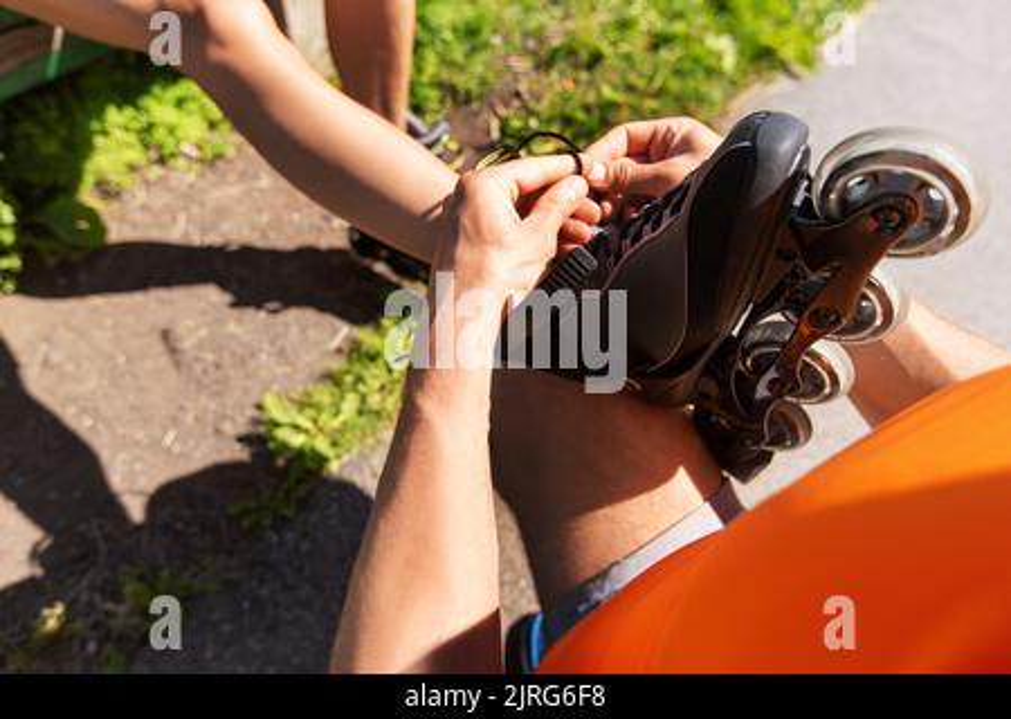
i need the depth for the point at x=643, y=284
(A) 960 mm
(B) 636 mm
(A)
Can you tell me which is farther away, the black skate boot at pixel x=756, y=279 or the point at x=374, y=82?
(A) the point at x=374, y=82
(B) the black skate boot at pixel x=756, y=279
(A)
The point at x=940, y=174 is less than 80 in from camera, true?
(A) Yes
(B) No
(A)
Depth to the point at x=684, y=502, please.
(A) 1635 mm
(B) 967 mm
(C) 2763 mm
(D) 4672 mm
(B)
